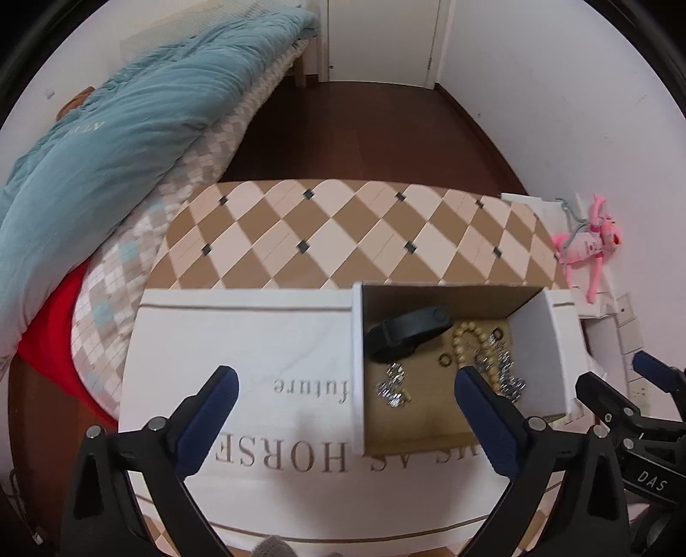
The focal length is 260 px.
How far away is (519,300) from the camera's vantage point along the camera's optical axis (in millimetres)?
214

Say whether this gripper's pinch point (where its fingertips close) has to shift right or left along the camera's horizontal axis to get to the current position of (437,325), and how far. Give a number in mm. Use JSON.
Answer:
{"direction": "right", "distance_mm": 71}

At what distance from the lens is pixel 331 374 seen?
0.740 feet

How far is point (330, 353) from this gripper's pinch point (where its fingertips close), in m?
0.11

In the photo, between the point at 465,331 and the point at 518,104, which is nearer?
the point at 465,331

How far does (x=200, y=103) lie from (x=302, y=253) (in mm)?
335

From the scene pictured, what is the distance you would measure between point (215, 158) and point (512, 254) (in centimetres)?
51.5

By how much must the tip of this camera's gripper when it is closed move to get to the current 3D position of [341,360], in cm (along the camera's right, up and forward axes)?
(-0.3, -2.8, 10.1)

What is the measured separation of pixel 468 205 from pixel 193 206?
0.39 meters

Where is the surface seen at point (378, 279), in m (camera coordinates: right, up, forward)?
(0.035, 0.012, 0.270)

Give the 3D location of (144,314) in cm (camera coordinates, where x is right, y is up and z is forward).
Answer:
(-23.5, -2.8, 24.3)

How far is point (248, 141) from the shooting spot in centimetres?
113.2

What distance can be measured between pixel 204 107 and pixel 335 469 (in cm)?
53.1

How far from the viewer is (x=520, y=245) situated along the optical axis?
30.1 centimetres

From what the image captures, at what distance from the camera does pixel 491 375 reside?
219 millimetres

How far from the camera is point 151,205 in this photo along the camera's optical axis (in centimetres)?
30.0

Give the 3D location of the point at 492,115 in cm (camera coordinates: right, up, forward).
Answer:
(80.3, 95.8, 102.4)

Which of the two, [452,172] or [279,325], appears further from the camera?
[452,172]

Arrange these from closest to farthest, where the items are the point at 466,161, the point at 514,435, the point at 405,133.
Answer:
the point at 514,435 → the point at 466,161 → the point at 405,133

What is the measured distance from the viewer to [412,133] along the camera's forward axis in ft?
3.96

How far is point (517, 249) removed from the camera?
29.8 cm

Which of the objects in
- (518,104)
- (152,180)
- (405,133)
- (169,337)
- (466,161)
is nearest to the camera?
(169,337)

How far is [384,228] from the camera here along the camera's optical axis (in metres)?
0.30

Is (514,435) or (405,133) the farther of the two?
(405,133)

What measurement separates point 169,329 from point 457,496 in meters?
0.33

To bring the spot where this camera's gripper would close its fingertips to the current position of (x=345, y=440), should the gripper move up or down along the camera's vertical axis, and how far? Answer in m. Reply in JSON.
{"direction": "down", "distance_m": 0.092}
